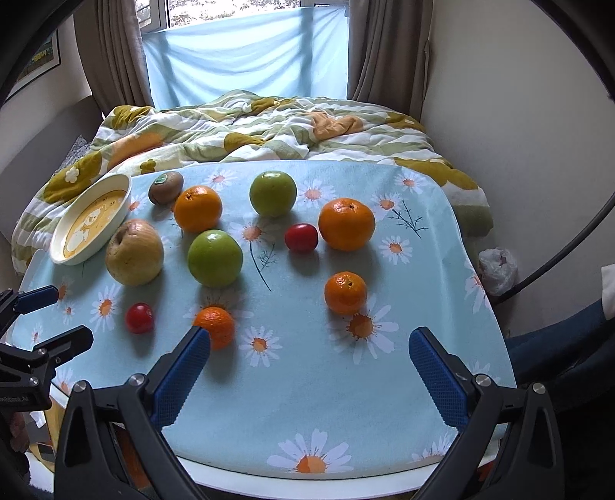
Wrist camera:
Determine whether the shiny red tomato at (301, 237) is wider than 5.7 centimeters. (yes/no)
no
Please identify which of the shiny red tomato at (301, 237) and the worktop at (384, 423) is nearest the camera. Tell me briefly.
The worktop.
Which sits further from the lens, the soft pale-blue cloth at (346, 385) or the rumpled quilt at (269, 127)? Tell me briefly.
The rumpled quilt, I'd say.
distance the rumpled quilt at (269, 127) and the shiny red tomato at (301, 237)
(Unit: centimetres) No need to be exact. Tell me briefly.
Around 80 centimeters, point to point.
